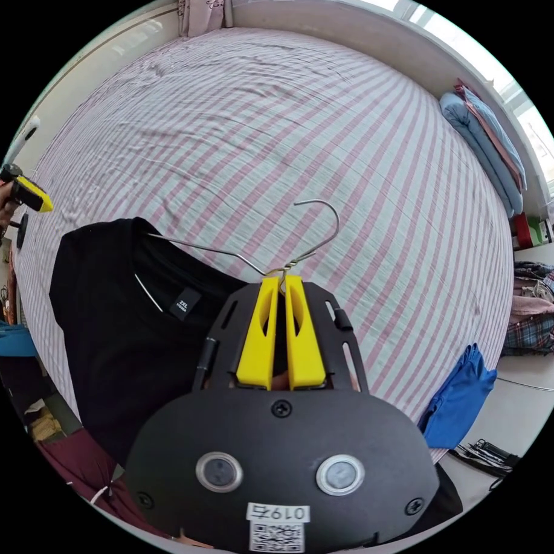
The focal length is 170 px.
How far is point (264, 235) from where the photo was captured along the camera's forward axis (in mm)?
200

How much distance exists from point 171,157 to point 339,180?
0.890 ft

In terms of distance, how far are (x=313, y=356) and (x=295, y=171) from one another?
9.08 inches

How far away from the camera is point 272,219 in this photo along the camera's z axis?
0.20 meters

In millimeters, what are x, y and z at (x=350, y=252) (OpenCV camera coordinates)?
(95, -31, 206)

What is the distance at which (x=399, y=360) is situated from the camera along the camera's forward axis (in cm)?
19.9

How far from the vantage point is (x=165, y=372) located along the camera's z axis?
0.581ft

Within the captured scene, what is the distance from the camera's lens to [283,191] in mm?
206

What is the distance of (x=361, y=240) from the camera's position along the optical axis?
20.7 centimetres

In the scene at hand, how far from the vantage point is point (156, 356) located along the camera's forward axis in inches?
7.03

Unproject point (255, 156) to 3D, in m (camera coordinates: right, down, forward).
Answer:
(-0.032, -0.173, 0.208)

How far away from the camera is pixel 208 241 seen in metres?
0.20

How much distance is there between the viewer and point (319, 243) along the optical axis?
20.5cm

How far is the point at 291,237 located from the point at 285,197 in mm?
54

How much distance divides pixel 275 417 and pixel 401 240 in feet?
0.89

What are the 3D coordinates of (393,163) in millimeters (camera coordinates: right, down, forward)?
(212, -209, 224)

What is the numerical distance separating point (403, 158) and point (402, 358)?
366mm

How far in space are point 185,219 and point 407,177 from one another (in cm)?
37.7
